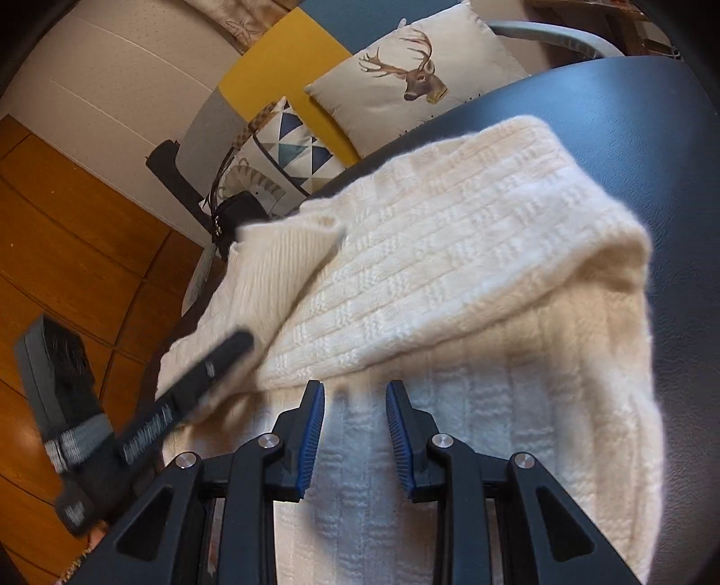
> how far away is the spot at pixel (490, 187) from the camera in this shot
0.126 meters
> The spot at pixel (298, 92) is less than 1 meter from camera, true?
yes
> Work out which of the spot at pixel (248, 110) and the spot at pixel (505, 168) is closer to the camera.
the spot at pixel (505, 168)
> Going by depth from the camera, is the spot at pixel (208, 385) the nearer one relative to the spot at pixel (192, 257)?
yes
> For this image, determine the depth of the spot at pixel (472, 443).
0.093 meters
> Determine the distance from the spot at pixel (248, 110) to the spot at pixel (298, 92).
0.173 meters
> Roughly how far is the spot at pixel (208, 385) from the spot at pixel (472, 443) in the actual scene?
0.154 meters
